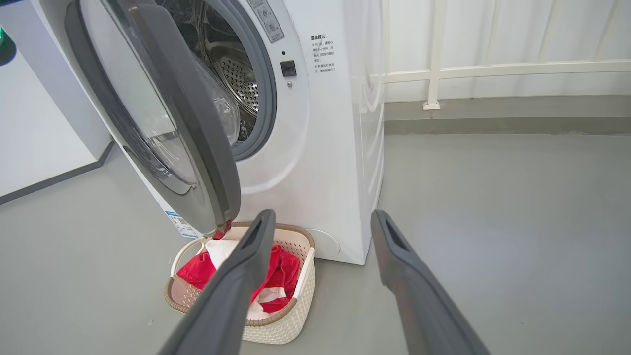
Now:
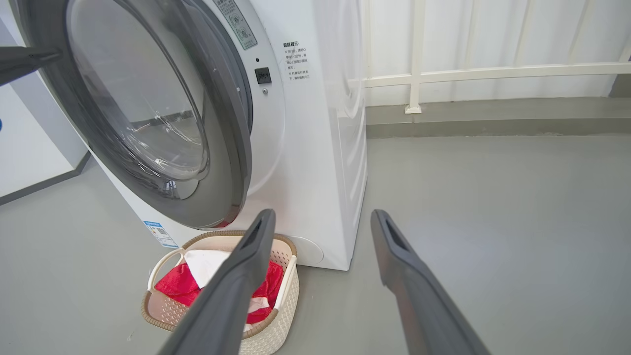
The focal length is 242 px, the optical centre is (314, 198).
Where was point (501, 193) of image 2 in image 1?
[522, 192]
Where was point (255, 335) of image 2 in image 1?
[274, 322]
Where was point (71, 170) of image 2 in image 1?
[94, 162]
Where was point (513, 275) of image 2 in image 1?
[533, 275]
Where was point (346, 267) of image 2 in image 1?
[362, 261]
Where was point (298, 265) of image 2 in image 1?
[315, 258]
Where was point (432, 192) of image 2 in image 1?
[450, 189]
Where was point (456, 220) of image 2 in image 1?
[474, 218]
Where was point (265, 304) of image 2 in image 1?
[282, 295]
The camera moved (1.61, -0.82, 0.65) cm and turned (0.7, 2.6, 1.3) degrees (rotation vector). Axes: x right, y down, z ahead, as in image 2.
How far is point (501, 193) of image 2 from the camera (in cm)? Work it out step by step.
Match in image 1: (522, 192)
Lens distortion: small
Corrected for the turn = (522, 192) rotated by (-0.7, -2.6, -1.3) degrees = (503, 191)
Parallax in x = 503 - 501 = 2 px, too small to triangulate
Depth ~ 74.0 cm
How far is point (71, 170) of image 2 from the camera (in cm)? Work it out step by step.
Match in image 1: (94, 162)
Lens distortion: too large to triangulate
Depth ~ 144.0 cm
